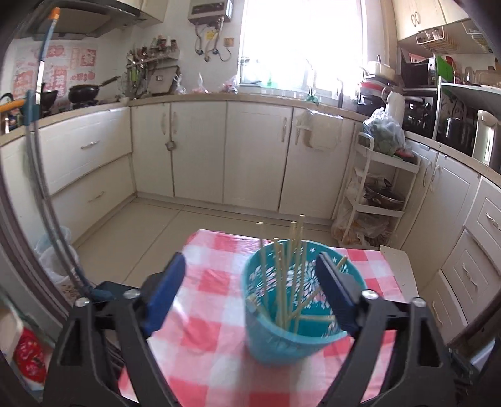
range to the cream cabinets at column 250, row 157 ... 111.8 cm
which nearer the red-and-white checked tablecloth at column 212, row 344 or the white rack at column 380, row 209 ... The red-and-white checked tablecloth
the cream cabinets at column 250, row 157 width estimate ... 36.2 cm
